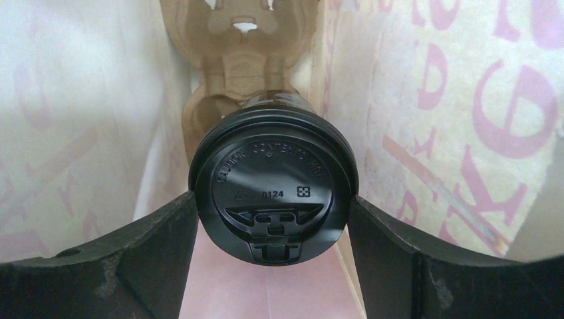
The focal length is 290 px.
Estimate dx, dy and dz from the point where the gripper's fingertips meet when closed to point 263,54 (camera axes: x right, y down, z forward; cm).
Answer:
(-0.6, -8.5, 2.7)

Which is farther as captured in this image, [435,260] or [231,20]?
[231,20]

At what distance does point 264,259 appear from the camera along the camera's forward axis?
151 millimetres

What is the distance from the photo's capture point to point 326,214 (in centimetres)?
14.1

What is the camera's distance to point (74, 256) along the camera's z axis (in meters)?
0.066

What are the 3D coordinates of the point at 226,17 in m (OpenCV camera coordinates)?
(-0.029, -0.081, 0.160)

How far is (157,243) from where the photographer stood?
0.094m

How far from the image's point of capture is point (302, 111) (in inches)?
5.32

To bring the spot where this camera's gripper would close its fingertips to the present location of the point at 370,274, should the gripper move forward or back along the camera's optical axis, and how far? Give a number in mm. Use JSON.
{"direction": "back", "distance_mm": 41}

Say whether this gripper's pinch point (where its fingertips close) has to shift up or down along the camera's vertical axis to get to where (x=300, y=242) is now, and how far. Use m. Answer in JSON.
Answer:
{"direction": "down", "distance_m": 0.022}

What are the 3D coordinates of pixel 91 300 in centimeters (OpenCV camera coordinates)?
(-4.1, 3.0, 6.2)

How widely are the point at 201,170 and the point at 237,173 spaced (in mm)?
17

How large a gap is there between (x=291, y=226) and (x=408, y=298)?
0.073 m

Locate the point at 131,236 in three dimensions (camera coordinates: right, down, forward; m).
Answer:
(-0.044, 0.022, 0.085)

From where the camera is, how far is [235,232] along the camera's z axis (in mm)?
145

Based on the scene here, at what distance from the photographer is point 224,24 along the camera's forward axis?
0.533ft

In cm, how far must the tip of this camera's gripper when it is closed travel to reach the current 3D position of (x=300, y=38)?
9.7

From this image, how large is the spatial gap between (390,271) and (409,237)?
0.013m

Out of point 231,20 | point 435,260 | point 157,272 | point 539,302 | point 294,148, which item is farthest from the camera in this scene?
point 231,20

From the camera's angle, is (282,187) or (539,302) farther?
(282,187)

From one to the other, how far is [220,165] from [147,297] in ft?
0.207

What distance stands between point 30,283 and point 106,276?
0.063 feet

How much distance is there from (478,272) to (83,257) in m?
0.081

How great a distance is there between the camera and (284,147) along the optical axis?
0.130 m

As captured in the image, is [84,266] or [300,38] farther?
[300,38]

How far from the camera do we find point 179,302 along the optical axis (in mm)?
115

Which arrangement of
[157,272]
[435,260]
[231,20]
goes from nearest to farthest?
1. [435,260]
2. [157,272]
3. [231,20]
